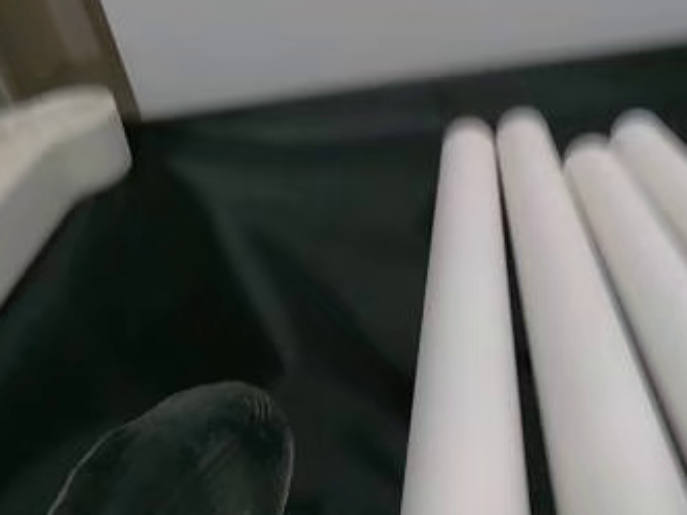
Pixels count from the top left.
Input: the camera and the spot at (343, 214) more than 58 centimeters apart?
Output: No.
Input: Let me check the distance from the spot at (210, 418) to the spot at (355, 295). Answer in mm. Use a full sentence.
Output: Taking depth into account, the spot at (210, 418) and the spot at (355, 295) are 246 millimeters apart.
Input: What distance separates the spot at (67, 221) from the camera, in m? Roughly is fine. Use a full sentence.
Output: The spot at (67, 221) is at a depth of 0.45 meters.
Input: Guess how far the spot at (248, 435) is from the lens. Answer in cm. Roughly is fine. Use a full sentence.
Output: The spot at (248, 435) is at a depth of 9 centimeters.
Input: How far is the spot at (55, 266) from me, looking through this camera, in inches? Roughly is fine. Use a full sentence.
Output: Measured from the camera, the spot at (55, 266) is 16 inches away.
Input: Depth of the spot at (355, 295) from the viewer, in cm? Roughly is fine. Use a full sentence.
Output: In camera coordinates, the spot at (355, 295) has a depth of 33 centimeters.
